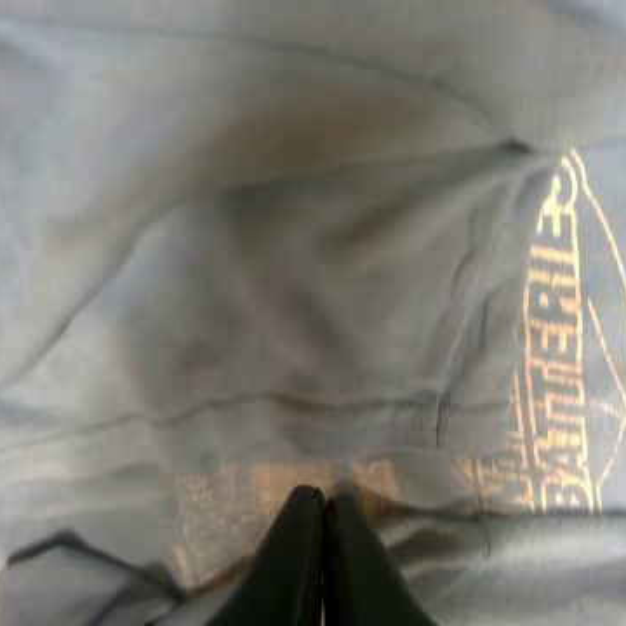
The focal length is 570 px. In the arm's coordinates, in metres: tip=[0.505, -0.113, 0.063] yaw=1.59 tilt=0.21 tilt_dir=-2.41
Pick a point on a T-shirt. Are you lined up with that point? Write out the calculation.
T-shirt: at (426, 254)
Where the gripper would land: (356, 369)
Offset right in the image ≈ 0.018 m
Offset up in the image ≈ 0.033 m
Image right, in the arm's axes = (cos(yaw), sin(yaw)) = (cos(1.59), sin(1.59)) = (-0.019, 1.000)
Image up, in the arm's axes = (-sin(yaw), cos(yaw)) = (-1.000, -0.019)
Move = offset right · image right + offset up · image up = 0.018 · (-0.019, 1.000) + 0.033 · (-1.000, -0.019) = (-0.033, 0.017) m
Target = tip + move = (0.505, -0.113) + (-0.033, 0.017) = (0.472, -0.096) m
Distance to move = √((-0.033)² + 0.017²) = 0.037 m
Lined up (within 0.02 m)? 0.037 ≥ 0.02, so no
